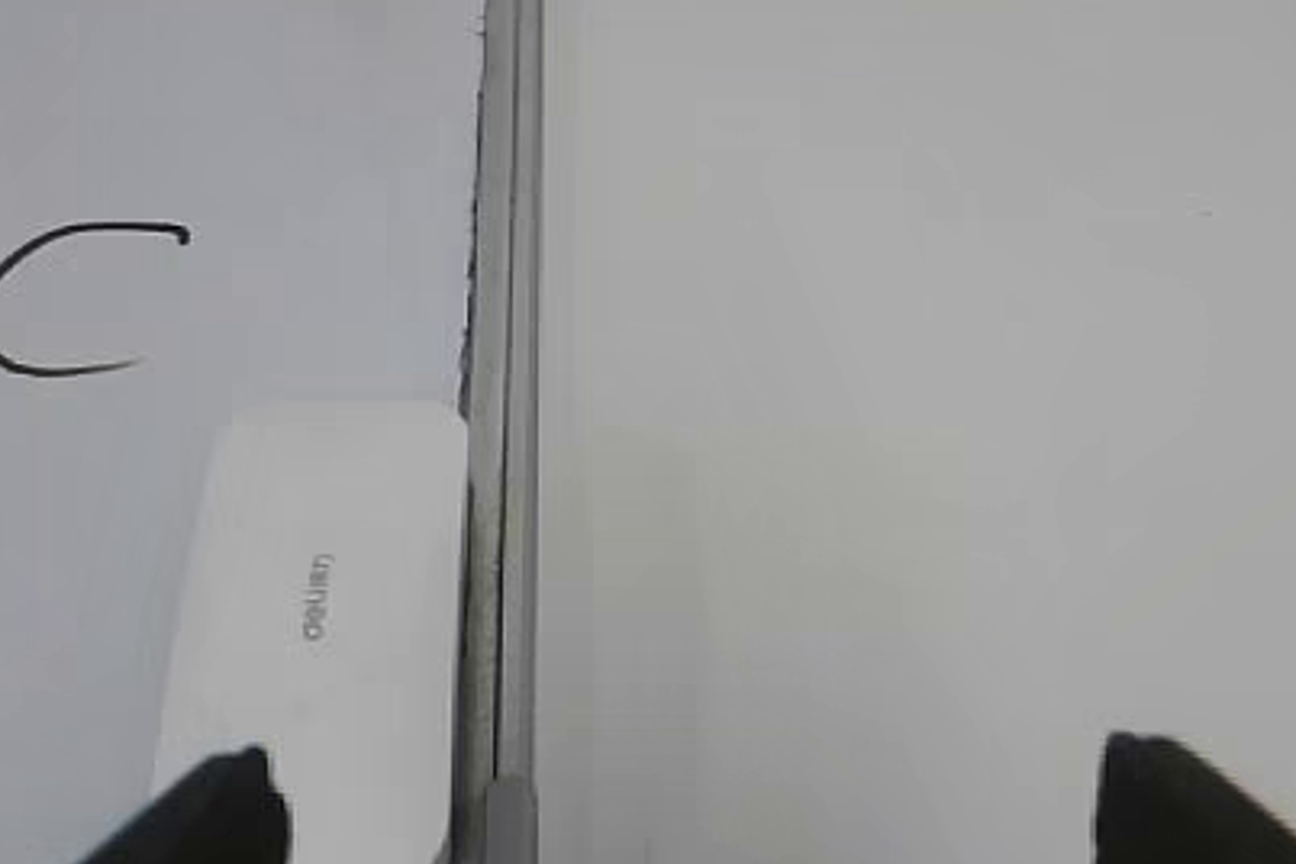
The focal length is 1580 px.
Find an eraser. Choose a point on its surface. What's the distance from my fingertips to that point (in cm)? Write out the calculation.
Where the fingertips would meet: at (688, 853), depth ≈ 12.1 cm
Eraser: at (317, 646), depth ≈ 35.7 cm
Ahead = object depth - fingertip depth = 35.7 - 12.1 = 23.6 cm
Right of the fingertips ≈ -8.6 cm
Down from the fingertips ≈ 0.3 cm
Straight-line distance = √(ahead² + right² + down²) = √(23.6² + (-8.6)² + 0.3²) = 25.1 cm
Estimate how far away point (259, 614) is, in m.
0.360
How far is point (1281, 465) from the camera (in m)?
0.436
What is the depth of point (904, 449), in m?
0.434
